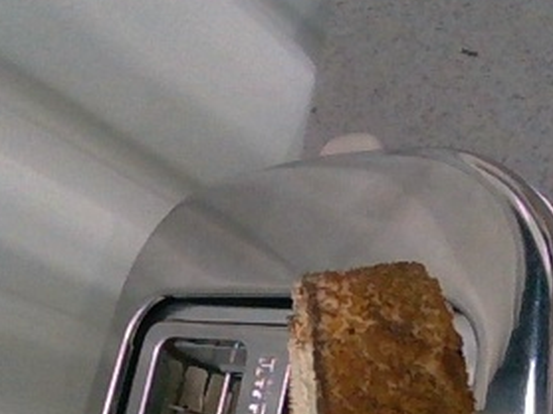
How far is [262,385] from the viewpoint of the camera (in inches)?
8.25

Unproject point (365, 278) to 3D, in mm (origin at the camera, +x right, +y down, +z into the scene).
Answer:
(10, 8, 85)

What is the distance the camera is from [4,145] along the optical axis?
0.367 metres

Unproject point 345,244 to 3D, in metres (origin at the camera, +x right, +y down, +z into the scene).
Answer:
(0.018, 0.010, 0.210)

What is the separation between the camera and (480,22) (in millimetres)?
448

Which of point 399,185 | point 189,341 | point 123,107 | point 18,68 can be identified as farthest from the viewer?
point 123,107

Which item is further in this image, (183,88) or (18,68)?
(183,88)

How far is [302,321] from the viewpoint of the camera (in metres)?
0.082

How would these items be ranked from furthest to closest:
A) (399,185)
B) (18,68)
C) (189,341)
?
(18,68), (189,341), (399,185)

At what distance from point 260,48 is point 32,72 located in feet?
0.457

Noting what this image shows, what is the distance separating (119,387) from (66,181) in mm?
168

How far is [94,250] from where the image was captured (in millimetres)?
413

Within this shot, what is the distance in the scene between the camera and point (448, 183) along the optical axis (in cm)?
19.7

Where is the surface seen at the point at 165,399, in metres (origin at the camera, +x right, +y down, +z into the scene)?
(-0.035, 0.060, 0.240)

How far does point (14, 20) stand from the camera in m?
0.399

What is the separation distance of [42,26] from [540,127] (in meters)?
0.253

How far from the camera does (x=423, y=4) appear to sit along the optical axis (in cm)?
48.2

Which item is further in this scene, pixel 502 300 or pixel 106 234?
pixel 106 234

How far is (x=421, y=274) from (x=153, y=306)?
17.7 cm

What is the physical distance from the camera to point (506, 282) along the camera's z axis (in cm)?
17.6

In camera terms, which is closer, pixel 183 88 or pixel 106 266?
pixel 106 266

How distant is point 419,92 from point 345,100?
0.053m

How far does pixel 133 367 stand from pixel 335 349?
0.184 metres
